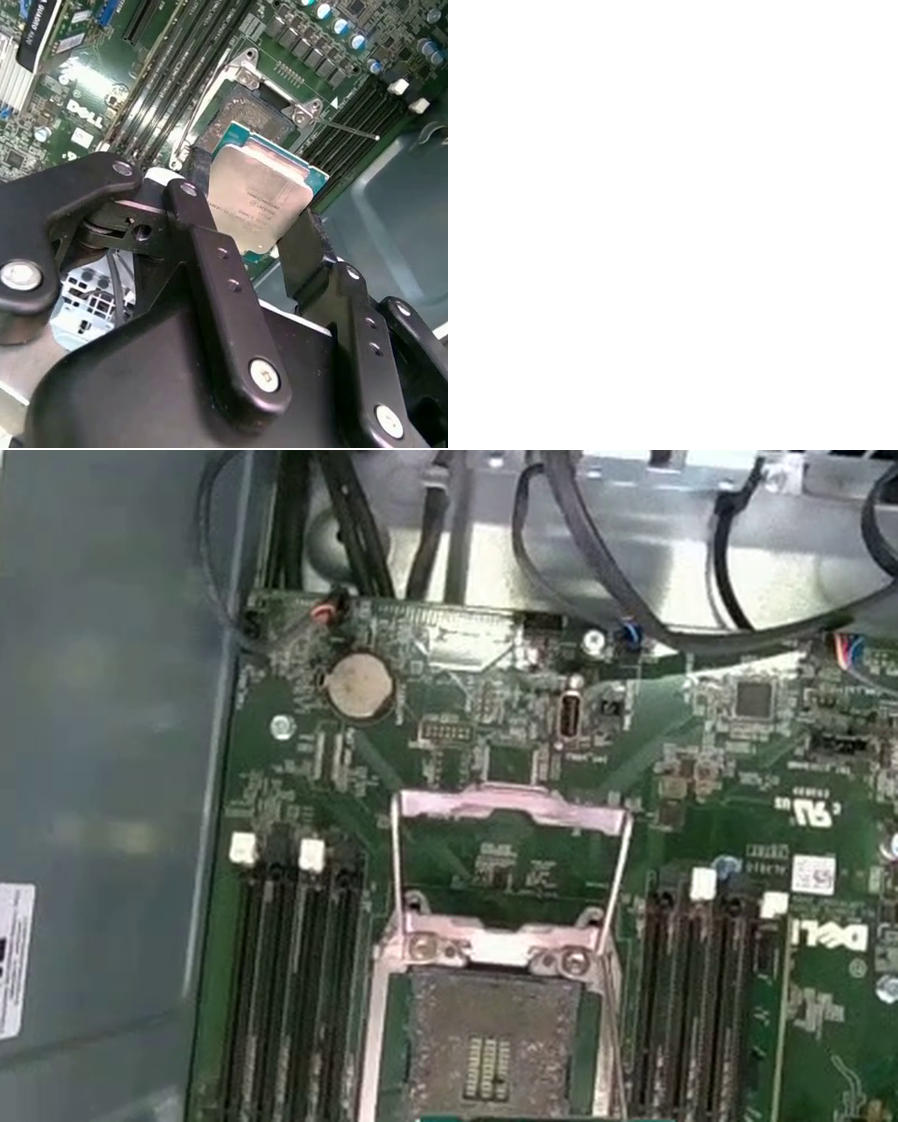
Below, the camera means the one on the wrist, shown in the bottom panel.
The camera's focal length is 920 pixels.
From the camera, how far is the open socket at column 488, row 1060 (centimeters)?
~27.0 cm
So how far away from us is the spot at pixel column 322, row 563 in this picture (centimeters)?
~31.5 cm
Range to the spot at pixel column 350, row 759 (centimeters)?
~28.9 cm
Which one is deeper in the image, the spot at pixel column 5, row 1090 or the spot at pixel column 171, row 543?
the spot at pixel column 171, row 543
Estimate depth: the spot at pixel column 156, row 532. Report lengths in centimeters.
~23.3 cm
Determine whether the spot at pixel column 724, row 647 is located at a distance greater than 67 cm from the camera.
no
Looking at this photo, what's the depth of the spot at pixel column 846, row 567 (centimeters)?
~30.3 cm
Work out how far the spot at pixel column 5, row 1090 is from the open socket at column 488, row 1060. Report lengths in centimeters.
~13.8 cm
